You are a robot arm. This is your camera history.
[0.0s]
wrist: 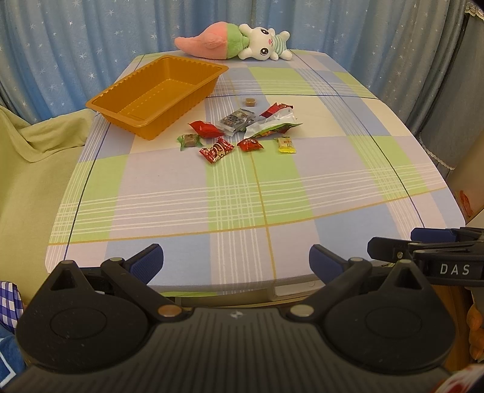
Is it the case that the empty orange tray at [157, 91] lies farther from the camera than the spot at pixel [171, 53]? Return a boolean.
false

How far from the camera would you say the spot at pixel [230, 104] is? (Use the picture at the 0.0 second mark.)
19.0 inches

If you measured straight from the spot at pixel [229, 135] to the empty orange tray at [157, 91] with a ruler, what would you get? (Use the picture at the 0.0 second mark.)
10.6 inches

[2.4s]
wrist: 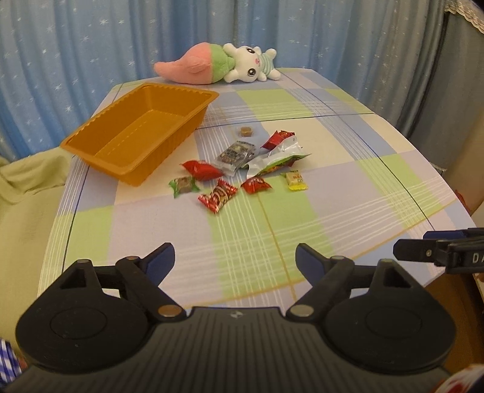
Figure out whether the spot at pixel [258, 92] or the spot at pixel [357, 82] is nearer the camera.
the spot at pixel [258, 92]

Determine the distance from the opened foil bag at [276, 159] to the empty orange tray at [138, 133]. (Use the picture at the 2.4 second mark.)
11.7 inches

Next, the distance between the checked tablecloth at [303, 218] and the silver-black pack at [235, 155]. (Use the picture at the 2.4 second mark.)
5.7 inches

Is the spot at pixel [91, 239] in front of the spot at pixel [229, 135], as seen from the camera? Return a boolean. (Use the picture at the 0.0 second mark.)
true

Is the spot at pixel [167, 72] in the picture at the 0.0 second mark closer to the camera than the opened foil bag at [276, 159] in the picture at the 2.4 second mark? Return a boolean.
false

